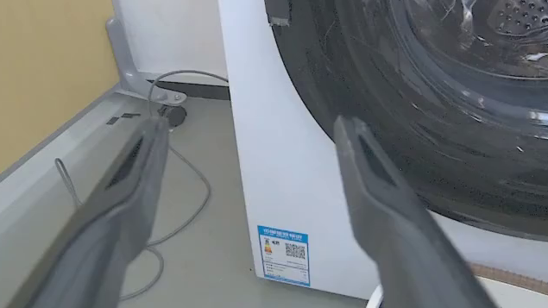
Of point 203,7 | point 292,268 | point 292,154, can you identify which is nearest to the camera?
point 292,154

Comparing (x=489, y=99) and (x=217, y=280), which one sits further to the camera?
(x=217, y=280)

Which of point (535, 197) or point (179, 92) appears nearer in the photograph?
point (535, 197)

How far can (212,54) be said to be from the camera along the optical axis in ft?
3.52

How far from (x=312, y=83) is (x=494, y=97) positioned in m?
0.18

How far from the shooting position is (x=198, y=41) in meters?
1.06

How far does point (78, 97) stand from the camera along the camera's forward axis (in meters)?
0.99

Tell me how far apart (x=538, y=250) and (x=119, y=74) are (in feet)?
3.27

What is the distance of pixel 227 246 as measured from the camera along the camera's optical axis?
0.76 m

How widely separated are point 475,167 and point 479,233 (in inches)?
4.59

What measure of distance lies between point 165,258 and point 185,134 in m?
0.37

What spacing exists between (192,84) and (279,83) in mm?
752

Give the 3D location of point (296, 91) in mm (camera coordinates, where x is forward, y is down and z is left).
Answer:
(431, -65, -22)

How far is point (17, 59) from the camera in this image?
2.664 ft

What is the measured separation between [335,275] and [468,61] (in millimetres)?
338

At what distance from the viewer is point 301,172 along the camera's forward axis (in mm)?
502

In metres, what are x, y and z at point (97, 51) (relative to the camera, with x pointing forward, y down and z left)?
(1.013, -0.253, 0.438)

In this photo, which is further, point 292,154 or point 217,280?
point 217,280

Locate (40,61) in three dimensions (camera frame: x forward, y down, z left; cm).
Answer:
(86.5, -19.5, 49.7)

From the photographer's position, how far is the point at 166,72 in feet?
3.77

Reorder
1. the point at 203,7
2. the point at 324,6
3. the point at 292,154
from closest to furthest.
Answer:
the point at 324,6 → the point at 292,154 → the point at 203,7

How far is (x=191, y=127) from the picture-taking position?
1.06 m

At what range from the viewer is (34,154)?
2.957 feet
